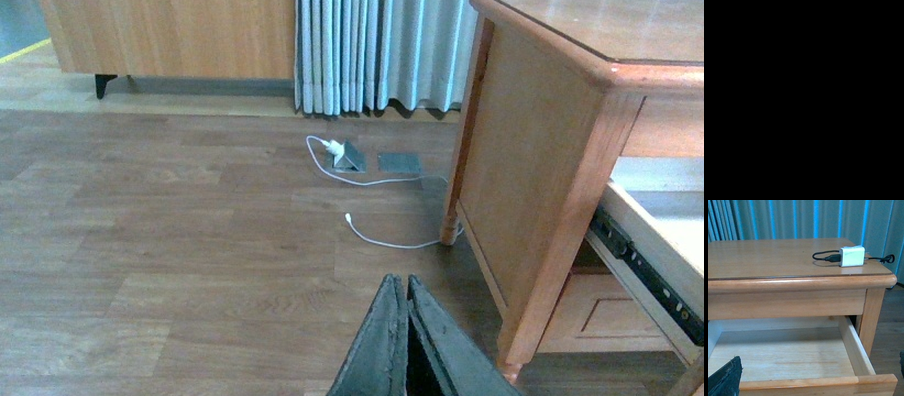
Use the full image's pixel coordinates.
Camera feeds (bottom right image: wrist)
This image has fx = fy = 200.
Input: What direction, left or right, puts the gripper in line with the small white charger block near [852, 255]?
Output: Right
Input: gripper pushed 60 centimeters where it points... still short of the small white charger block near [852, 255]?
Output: Nope
